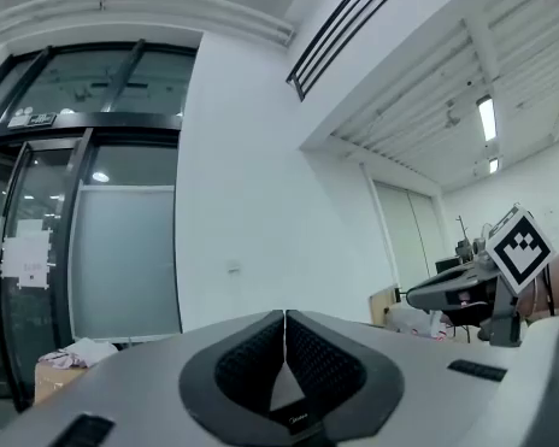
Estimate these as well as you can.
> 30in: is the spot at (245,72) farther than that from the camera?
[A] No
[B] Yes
B
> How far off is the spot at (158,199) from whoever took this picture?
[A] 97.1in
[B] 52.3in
B
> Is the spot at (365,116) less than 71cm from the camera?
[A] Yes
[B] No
B
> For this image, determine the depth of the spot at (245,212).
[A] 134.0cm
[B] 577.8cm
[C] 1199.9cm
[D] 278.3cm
A
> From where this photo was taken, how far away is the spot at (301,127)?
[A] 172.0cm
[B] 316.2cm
A
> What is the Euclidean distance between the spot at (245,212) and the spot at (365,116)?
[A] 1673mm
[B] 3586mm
A
